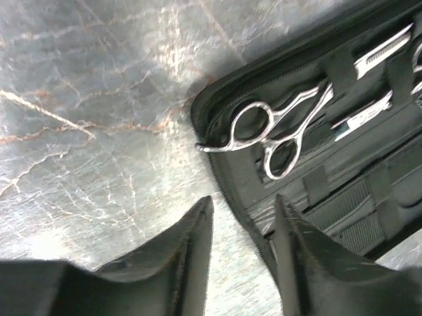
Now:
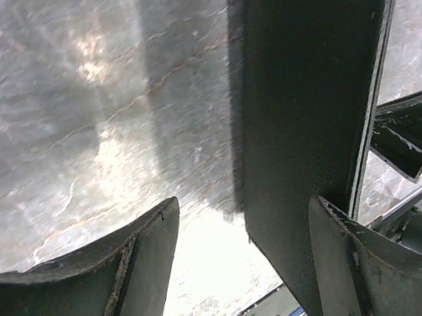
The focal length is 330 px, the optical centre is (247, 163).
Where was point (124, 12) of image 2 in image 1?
[156, 172]
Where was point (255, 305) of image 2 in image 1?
out of view
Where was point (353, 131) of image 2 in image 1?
moved
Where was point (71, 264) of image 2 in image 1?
on the gripper
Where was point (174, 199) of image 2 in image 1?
moved
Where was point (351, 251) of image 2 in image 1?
on the gripper
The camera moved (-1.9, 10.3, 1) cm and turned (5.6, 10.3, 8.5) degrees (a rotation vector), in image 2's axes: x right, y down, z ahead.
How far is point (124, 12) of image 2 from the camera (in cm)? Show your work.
Match in image 1: (156, 172)
Lens distortion: small
Corrected for the turn = (156, 172) rotated by (-5.6, -10.3, -8.5) degrees = (92, 225)
Parallax in y = 225 - 12 = 213 px
Pixels from centre = 225 - 163 = 62 px
Depth = (focal length · move down - pixels from centre · move ahead) / parallax = (330 · 10.3 - 62 · 1) / 213 = (3399 - 62) / 213 = 3337 / 213 = 15.7 cm
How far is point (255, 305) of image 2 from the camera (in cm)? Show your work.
Match in image 1: out of view, so can't triangulate
Depth by eye ≈ 32.9 cm
